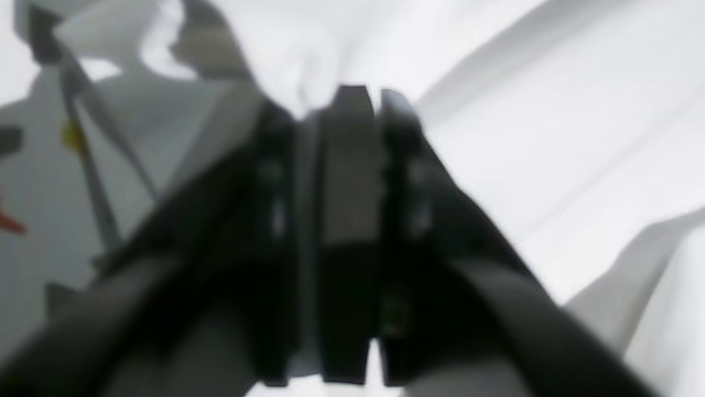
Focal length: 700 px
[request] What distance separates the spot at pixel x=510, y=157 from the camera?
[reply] about 17.3 centimeters
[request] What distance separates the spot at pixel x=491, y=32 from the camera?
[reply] about 16.8 centimeters
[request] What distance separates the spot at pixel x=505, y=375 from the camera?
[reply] about 7.1 centimeters
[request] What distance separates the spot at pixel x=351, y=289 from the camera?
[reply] about 9.6 centimeters
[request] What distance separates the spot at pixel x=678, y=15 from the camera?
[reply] about 18.8 centimeters
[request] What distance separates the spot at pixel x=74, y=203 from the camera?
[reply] about 15.2 centimeters
